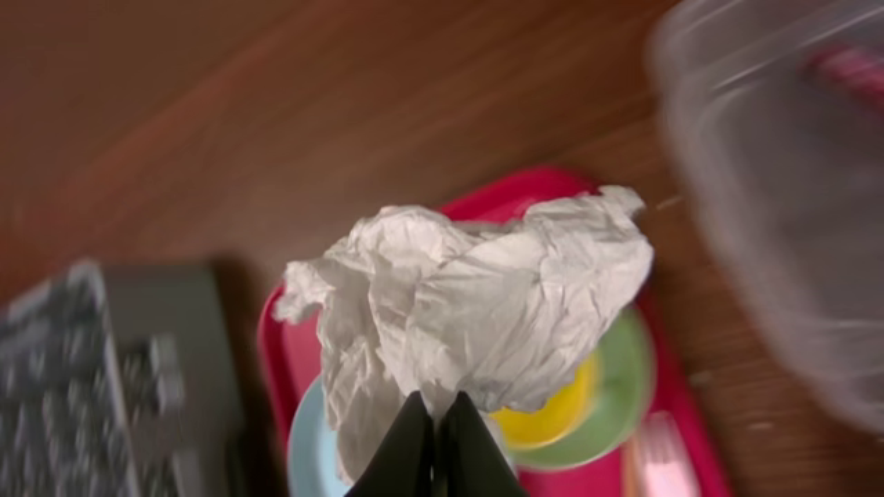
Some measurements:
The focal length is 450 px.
distance from fingertips to the tub located at x=843, y=69 (mm) ... 295
the crumpled white napkin located at x=470, y=298 up/down from approach axis (gripper frame) (mm; use signs: + is down) ... -9
forward gap from the fingertips along the approach axis to the crumpled white napkin located at x=470, y=298 (mm) ... 31
